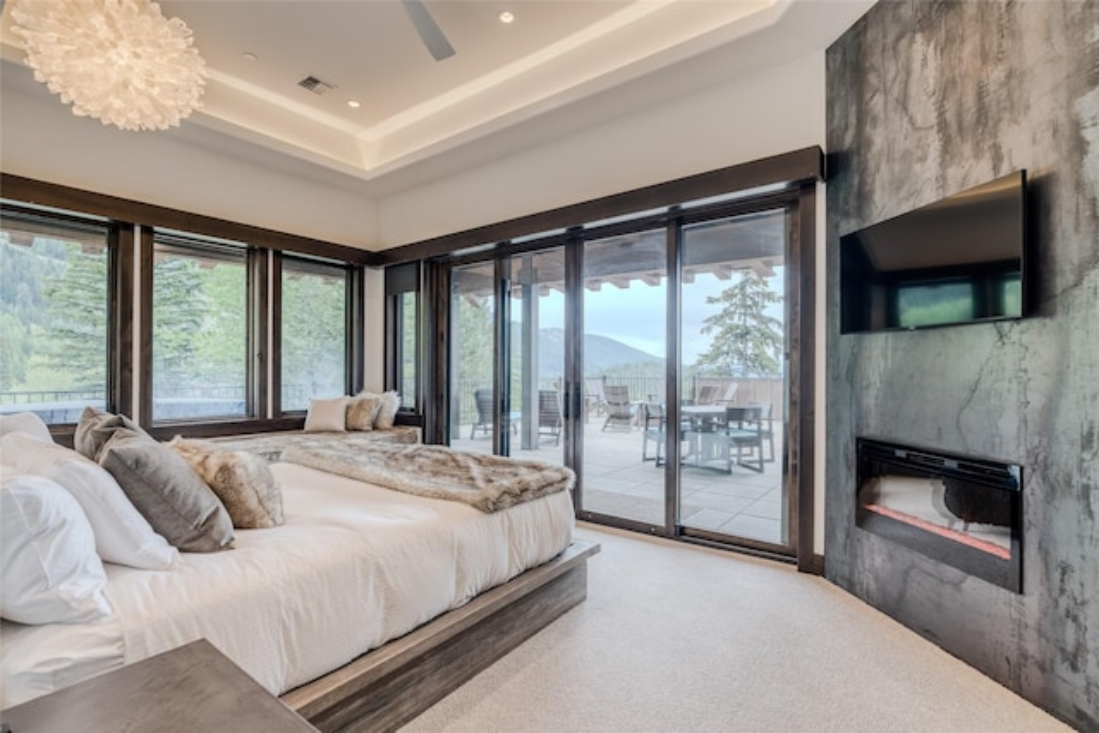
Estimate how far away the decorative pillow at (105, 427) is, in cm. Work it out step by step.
Endpoints: (74, 433), (148, 433)
Actual size ≈ 27.5 cm
Size in the image = 148 - 74 = 74 px
Focal length ≈ 520 px
Depth = focal length · actual size / size in the image = 520 · 27.5 / 74 = 193.2 cm
